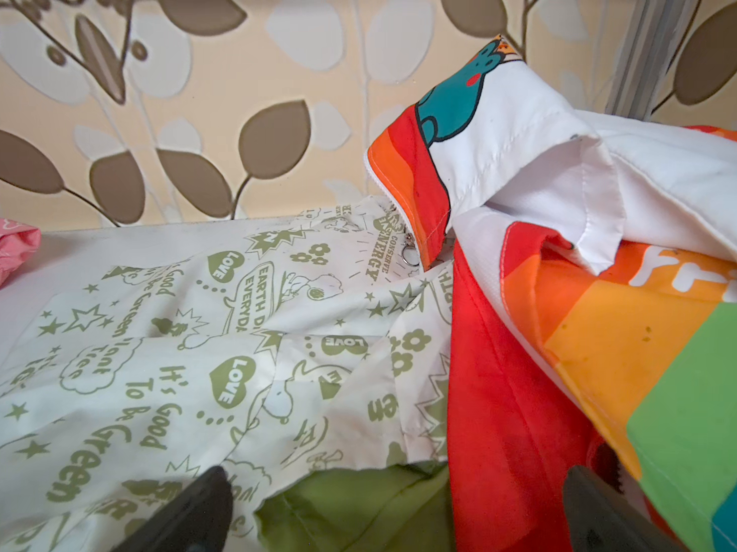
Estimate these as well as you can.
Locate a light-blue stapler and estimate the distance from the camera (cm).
Light-blue stapler not found
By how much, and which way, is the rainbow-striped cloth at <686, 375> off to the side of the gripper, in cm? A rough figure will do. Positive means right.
10
